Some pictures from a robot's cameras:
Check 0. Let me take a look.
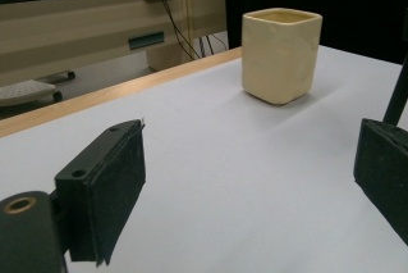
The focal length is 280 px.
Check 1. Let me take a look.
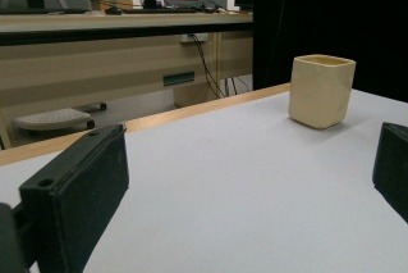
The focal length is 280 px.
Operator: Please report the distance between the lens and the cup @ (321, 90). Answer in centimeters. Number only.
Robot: 43.4
